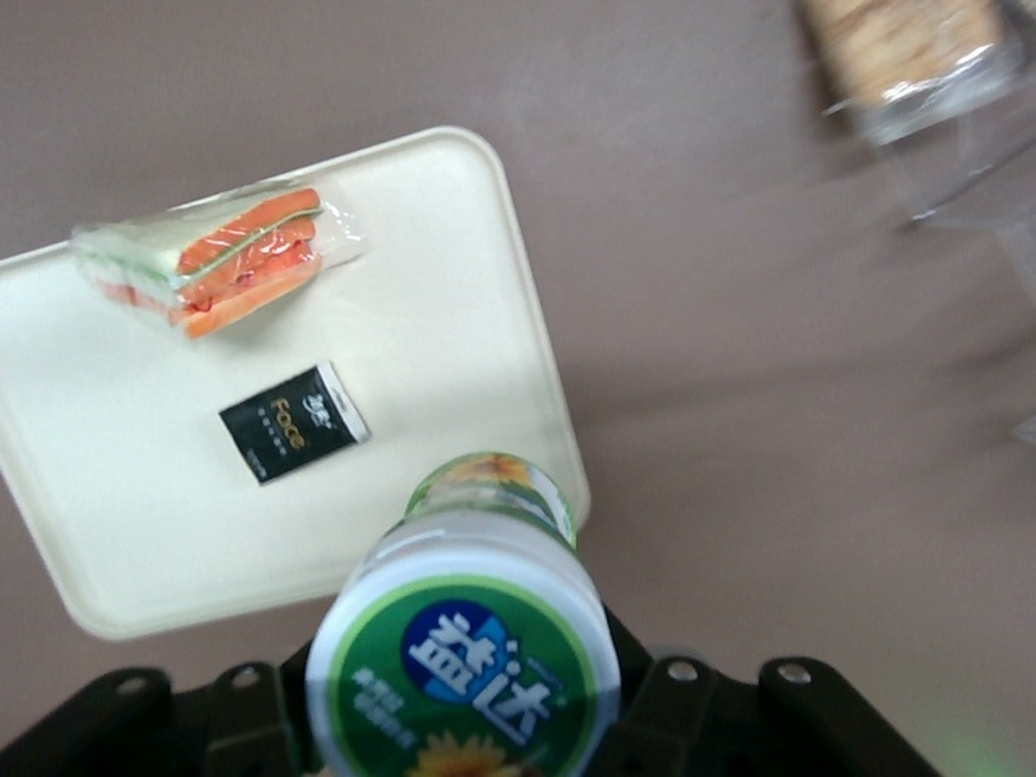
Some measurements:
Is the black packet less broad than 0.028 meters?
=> No
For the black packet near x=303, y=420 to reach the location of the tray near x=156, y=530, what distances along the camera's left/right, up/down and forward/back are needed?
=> 0.12 meters to the left, 0.08 meters down and 0.06 meters forward
